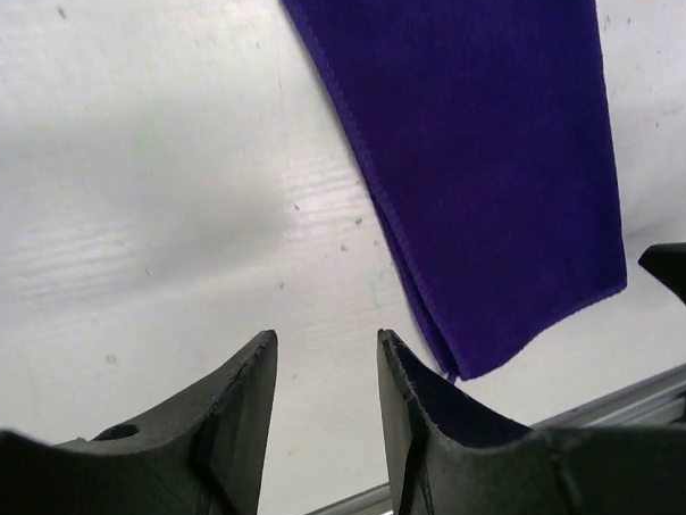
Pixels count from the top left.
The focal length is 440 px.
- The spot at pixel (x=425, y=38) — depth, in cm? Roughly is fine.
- 20cm
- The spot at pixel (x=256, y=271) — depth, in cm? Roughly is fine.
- 22cm
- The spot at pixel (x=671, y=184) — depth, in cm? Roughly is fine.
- 29cm
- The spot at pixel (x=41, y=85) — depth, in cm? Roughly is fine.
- 16cm
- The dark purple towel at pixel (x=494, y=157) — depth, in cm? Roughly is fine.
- 23cm
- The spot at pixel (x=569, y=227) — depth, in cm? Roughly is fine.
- 27cm
